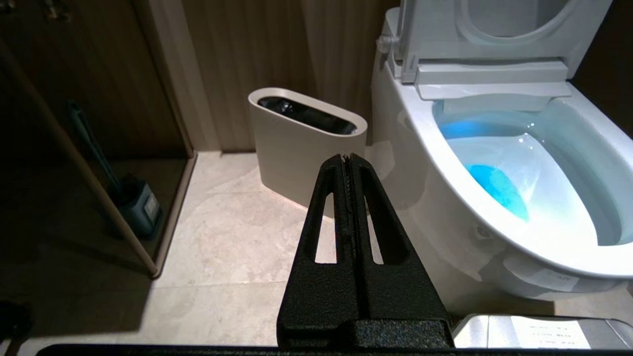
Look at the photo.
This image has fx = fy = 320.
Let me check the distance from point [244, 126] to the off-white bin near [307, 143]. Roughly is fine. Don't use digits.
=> thirty-nine centimetres
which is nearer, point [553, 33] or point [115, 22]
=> point [553, 33]
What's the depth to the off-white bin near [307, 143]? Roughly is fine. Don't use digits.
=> seventy-nine centimetres
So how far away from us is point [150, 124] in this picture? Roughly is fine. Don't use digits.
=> one hundred seven centimetres
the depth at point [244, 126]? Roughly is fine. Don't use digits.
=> one hundred ten centimetres
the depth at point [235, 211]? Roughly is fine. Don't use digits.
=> ninety-nine centimetres
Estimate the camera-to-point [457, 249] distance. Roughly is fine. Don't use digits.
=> fifty-four centimetres
